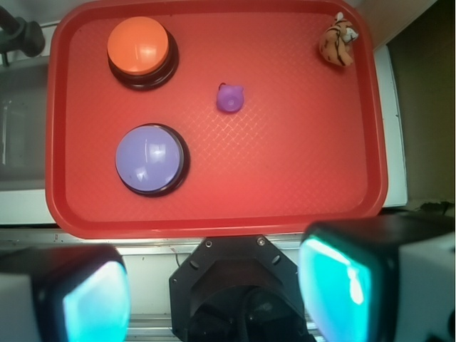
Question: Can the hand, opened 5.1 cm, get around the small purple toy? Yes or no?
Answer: yes

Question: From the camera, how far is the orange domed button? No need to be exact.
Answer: 26 cm

